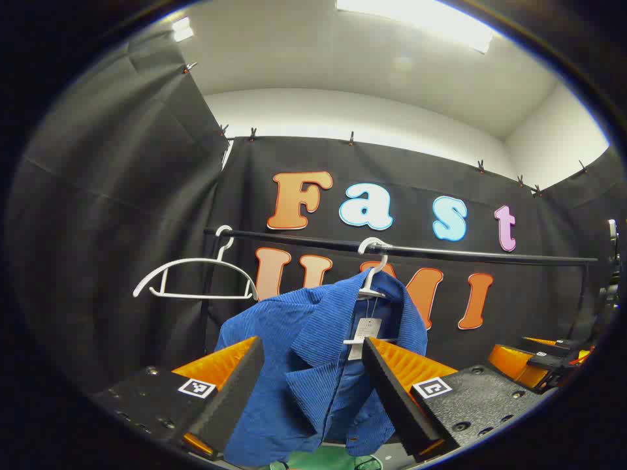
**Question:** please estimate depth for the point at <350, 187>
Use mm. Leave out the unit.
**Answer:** 886

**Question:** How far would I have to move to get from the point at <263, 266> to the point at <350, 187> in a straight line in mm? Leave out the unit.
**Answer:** 537

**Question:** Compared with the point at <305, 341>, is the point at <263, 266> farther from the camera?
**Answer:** Yes.

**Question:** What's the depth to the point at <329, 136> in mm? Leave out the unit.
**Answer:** 1055

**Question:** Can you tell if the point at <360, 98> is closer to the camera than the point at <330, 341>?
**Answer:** No.

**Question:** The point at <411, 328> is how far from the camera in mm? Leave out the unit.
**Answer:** 276

